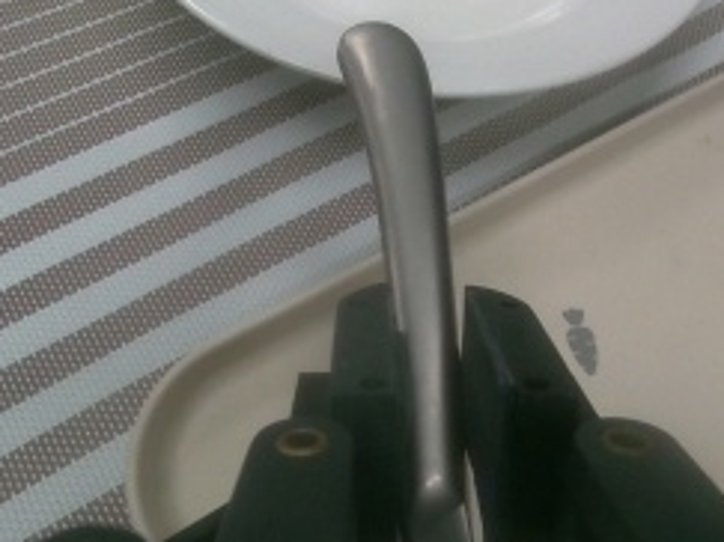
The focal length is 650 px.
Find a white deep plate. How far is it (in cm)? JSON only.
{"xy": [525, 13], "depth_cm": 22.3}
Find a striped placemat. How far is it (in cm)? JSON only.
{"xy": [90, 177], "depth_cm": 19.8}
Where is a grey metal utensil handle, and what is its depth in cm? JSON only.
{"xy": [382, 61], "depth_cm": 11.4}
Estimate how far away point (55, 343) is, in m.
0.176
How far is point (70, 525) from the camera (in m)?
0.158
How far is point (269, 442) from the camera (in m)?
0.071
